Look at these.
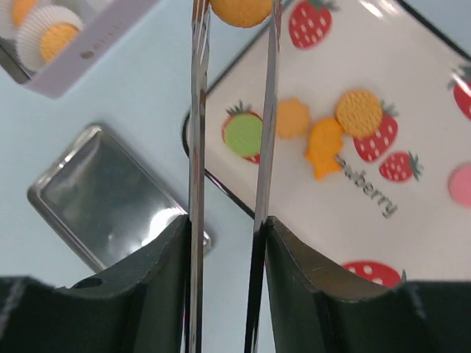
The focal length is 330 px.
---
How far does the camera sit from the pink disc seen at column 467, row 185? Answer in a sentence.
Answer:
The pink disc seen at column 467, row 185 sits about 333mm away.
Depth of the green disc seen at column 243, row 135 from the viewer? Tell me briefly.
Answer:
About 342mm from the camera.
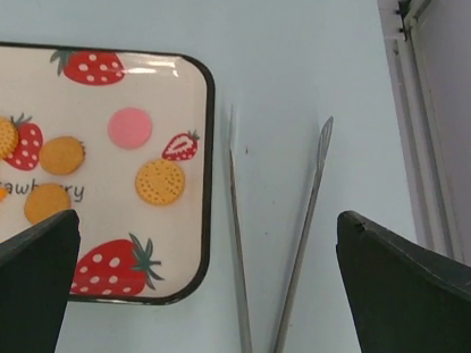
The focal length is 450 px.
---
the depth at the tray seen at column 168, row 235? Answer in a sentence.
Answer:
The depth is 420mm.
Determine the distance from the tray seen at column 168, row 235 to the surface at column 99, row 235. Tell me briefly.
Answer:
Roughly 65mm in a straight line.
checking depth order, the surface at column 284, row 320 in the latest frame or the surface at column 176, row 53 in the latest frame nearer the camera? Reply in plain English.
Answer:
Should be the surface at column 284, row 320 in the latest frame.
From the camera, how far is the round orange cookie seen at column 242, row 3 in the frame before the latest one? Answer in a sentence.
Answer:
The camera is 183mm from the round orange cookie seen at column 242, row 3 in the frame before the latest one.
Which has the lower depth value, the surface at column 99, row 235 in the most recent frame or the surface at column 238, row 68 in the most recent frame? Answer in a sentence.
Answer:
The surface at column 99, row 235 in the most recent frame is nearer.
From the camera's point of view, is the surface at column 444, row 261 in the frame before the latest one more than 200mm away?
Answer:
yes
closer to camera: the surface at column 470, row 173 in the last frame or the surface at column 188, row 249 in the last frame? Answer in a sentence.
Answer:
The surface at column 188, row 249 in the last frame is in front.
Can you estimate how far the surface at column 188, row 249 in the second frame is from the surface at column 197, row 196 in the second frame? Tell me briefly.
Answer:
Roughly 52mm in a straight line.
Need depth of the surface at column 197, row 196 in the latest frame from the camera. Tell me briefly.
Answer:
Close to 436mm.
